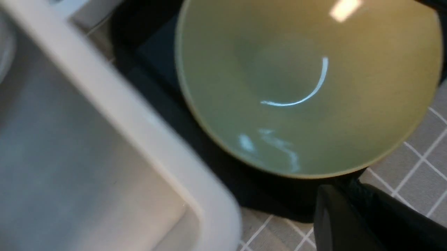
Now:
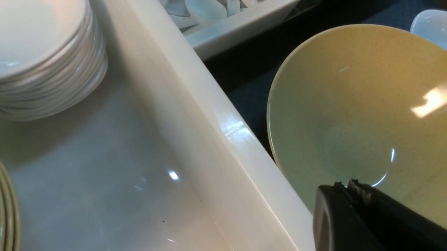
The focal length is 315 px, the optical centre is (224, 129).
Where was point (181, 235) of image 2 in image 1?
[135, 189]
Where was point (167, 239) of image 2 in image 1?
[124, 195]
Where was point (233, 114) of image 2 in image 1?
[113, 83]
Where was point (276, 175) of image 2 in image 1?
[168, 135]
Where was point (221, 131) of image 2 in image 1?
[104, 104]
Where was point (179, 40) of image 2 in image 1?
[37, 13]
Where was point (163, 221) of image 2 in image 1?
[116, 180]
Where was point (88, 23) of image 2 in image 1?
out of view
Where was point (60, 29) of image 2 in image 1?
out of view
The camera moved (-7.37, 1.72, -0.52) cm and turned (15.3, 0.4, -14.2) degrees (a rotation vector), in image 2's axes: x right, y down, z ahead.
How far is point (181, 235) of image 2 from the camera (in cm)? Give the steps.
Same point in image 1: (135, 189)
Lens distortion: small
Corrected for the turn = (135, 189) rotated by (-15.3, -0.4, 14.2) degrees = (101, 255)
Shift in x = 101 - 181 = -80 px
Pixels from centre = 101 - 224 = -123 px
Depth = (focal length * move right - pixels from centre * move ahead) / shift = (315 * (-7.37) - (-123) * (-0.52)) / (-80) = (-2321.55 - 63.96) / (-80) = -2385.51 / (-80) = 29.8 cm
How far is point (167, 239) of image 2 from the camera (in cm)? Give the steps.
Same point in image 1: (124, 195)
Lens distortion: small
Corrected for the turn = (124, 195) rotated by (-15.3, -0.4, 14.2) degrees = (87, 259)
Shift in x = 87 - 167 = -80 px
Pixels from centre = 87 - 224 = -137 px
Depth = (focal length * move right - pixels from centre * move ahead) / shift = (315 * (-7.37) - (-137) * (-0.52)) / (-80) = (-2321.55 - 71.24) / (-80) = -2392.79 / (-80) = 29.9 cm
